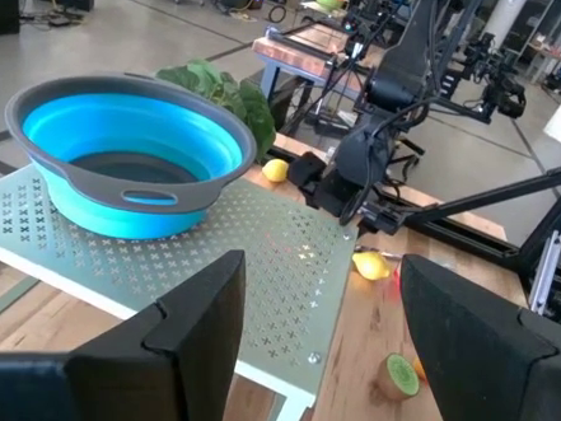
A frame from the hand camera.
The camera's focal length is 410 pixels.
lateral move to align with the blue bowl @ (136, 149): 166 millimetres left
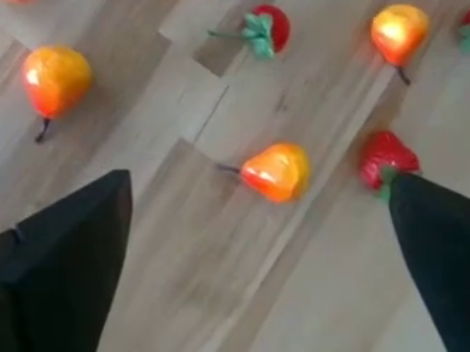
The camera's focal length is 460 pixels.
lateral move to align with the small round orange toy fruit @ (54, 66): 87 millimetres left
